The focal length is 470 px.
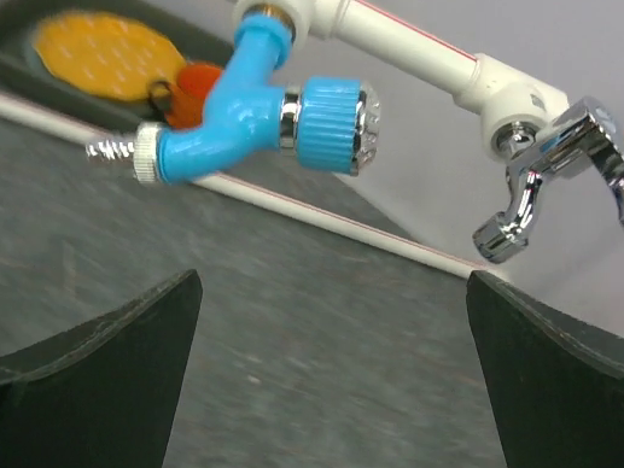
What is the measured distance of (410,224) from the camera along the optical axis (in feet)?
2.470

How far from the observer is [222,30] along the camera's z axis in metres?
0.764

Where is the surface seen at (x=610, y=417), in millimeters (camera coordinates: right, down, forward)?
(46, 29, 71)

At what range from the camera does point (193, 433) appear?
467mm

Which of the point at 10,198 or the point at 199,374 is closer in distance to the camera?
the point at 199,374

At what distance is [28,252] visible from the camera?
0.513 metres

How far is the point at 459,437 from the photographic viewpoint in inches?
22.29

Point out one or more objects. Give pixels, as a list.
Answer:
- blue water faucet (250, 120)
- chrome water faucet (558, 173)

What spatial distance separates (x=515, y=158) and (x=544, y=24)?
1.261ft

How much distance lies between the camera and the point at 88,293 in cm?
51.0

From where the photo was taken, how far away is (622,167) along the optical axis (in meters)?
0.196

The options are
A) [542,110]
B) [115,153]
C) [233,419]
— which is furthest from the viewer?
[233,419]

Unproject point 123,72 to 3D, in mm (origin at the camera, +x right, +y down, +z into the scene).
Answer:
(-270, -231, 679)

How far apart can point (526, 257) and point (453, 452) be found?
30.8 centimetres

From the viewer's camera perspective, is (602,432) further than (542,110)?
No

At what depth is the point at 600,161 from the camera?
203 mm

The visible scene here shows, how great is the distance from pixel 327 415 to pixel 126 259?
0.286m

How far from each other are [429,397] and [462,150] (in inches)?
13.35
